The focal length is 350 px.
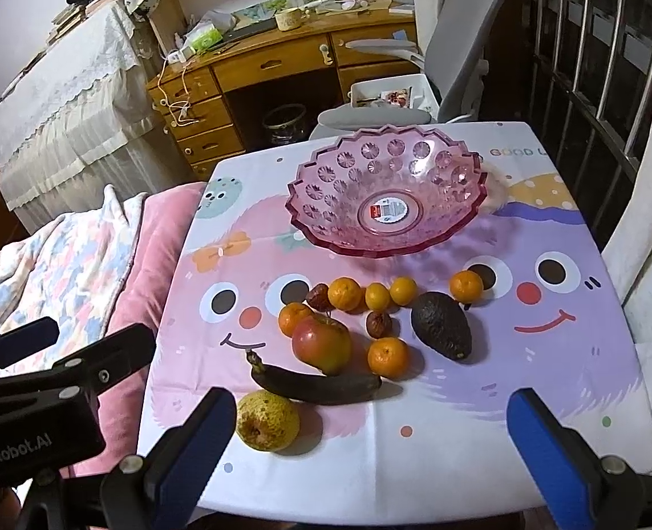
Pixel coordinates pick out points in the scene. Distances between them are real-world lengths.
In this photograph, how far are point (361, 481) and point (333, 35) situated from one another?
133.5 cm

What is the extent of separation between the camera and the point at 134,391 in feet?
2.101

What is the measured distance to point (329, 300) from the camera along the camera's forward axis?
0.429 m

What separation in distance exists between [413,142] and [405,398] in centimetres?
39.5

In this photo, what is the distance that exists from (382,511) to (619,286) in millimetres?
403

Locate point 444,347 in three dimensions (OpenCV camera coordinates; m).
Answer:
(0.123, 0.086, 0.344)

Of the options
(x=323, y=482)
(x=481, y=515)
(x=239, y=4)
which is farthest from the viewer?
(x=239, y=4)

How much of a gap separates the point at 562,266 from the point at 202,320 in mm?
516

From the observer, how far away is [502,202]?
48.1cm

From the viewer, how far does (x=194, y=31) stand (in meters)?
1.254

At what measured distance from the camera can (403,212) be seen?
20.04 inches

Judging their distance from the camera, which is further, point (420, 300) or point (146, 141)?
point (146, 141)

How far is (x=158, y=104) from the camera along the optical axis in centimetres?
134.4

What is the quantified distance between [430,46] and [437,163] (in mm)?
679

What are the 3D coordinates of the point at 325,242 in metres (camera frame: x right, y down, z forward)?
(-0.001, -0.027, 0.422)

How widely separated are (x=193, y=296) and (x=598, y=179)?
77.0 centimetres

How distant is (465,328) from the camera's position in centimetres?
34.3

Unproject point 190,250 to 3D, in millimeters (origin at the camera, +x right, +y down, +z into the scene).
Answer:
(-243, -28, 591)

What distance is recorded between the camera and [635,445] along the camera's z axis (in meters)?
0.232

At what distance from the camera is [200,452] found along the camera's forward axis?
9.0 centimetres

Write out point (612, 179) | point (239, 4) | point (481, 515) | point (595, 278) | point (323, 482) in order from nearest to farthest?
point (481, 515)
point (323, 482)
point (595, 278)
point (612, 179)
point (239, 4)

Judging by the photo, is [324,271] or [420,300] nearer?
[420,300]

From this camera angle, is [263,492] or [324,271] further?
[324,271]
